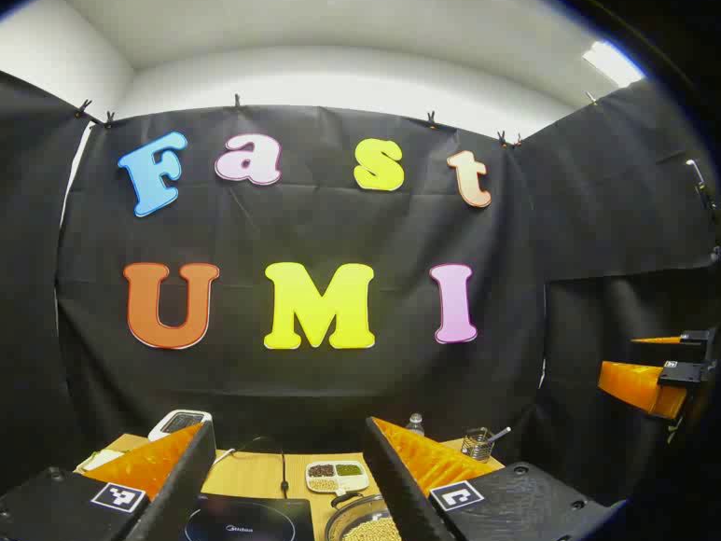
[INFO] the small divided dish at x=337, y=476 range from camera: 561 mm.
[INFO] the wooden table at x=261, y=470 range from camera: 557 mm.
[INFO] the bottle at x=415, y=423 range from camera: 595 mm.
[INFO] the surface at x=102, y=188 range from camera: 710 mm.
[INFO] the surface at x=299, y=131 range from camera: 950 mm.
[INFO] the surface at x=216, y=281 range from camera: 788 mm.
